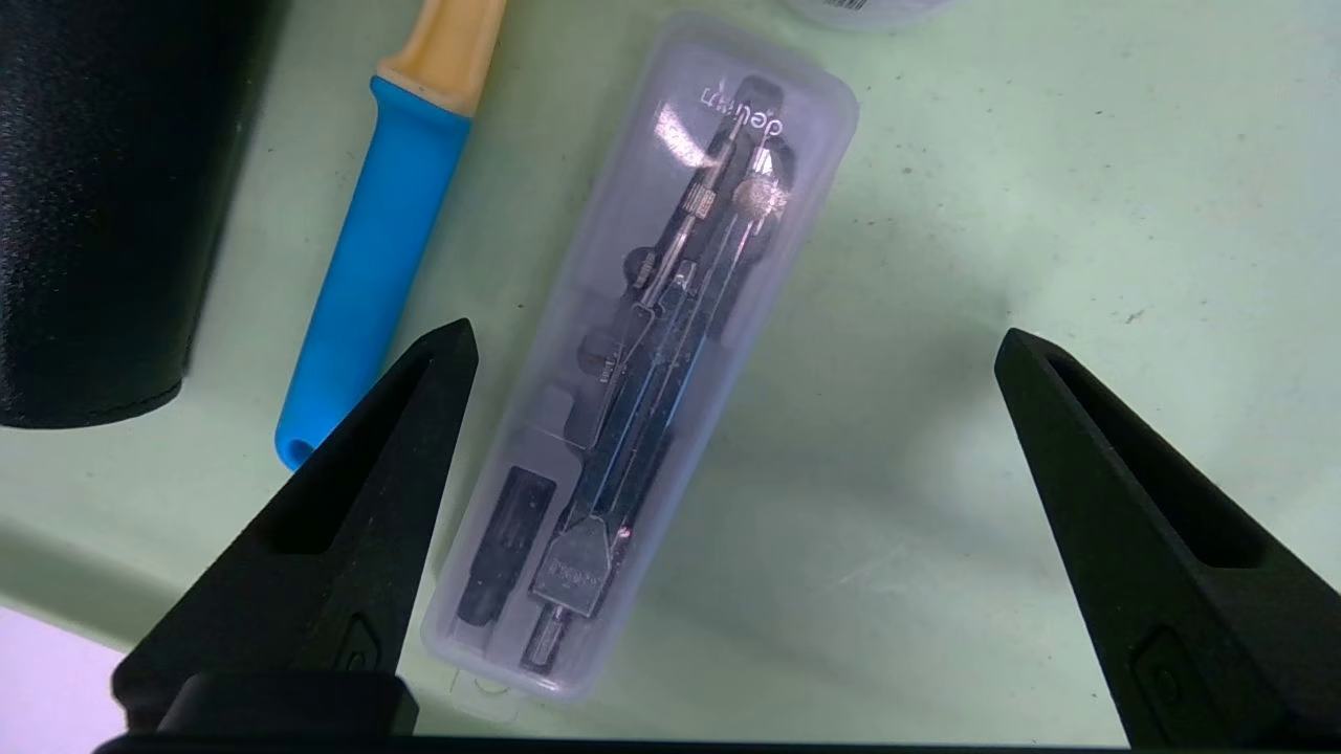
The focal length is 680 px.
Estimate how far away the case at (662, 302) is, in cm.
13.6
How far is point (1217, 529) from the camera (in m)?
0.08
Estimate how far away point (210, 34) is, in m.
0.10
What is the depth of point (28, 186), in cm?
9.3
